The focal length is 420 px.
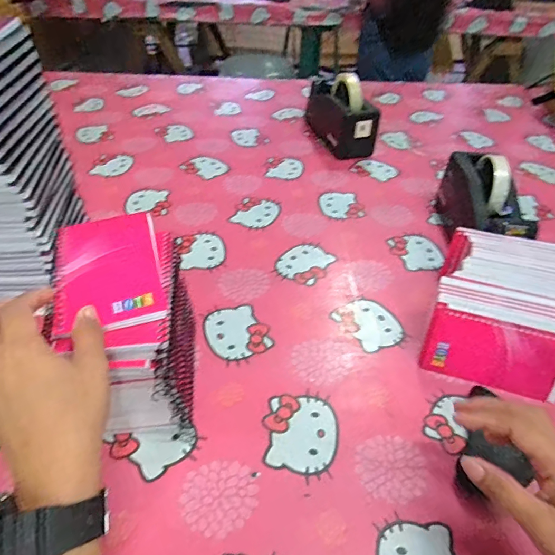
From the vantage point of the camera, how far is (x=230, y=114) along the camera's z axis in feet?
3.119

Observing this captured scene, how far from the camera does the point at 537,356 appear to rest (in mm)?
430

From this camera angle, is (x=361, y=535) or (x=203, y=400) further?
(x=203, y=400)

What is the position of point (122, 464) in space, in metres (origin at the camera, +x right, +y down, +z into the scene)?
(-0.144, 0.174, 0.386)

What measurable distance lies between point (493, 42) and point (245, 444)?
88.52 inches

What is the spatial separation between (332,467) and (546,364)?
247mm

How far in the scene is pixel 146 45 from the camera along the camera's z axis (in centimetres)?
192.4

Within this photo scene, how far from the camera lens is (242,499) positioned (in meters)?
0.368

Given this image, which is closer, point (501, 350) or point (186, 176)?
point (501, 350)

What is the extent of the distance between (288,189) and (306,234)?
128 millimetres

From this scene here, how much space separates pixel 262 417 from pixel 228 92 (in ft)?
2.797

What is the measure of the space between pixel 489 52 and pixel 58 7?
1.979 metres

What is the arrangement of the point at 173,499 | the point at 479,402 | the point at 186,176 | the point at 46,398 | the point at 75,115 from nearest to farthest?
1. the point at 46,398
2. the point at 479,402
3. the point at 173,499
4. the point at 186,176
5. the point at 75,115

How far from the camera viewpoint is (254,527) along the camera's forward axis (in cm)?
35.2

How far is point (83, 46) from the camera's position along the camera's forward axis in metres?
1.955

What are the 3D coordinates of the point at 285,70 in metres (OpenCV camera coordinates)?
(0.039, -0.992, 1.994)

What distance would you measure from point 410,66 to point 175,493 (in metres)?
1.812

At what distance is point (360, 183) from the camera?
750mm

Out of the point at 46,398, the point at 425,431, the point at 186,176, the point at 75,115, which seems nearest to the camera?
the point at 46,398

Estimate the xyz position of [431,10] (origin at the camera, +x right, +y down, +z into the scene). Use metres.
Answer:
(0.578, -1.001, 1.559)

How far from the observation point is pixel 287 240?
0.630 meters

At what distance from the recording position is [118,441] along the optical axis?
40.1 centimetres

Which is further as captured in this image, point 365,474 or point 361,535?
point 365,474
